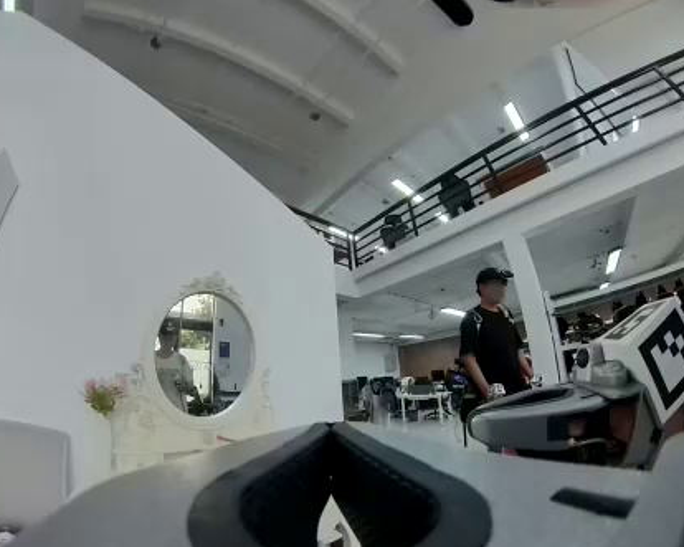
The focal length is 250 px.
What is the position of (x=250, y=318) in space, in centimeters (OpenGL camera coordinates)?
(-47.1, -22.5, -121.6)

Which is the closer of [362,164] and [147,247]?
[147,247]

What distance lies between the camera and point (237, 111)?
4.264 metres

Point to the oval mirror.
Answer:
(204,352)

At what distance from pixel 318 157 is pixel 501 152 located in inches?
145.64

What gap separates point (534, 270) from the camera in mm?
2277

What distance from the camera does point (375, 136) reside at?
4.556 meters

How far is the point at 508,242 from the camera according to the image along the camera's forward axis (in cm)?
253.9

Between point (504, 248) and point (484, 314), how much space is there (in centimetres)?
131.1

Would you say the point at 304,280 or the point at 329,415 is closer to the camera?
the point at 329,415

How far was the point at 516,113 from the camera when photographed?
402.7 centimetres

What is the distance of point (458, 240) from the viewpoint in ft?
10.190

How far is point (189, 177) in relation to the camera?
4.150 feet

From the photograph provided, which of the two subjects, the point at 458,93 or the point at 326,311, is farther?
the point at 458,93

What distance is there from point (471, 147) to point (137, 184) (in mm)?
5686

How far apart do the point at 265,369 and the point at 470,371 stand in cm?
136.3

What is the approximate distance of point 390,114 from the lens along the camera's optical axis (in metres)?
4.402

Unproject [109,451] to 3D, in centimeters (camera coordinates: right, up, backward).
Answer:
(-85.3, -63.9, -55.9)
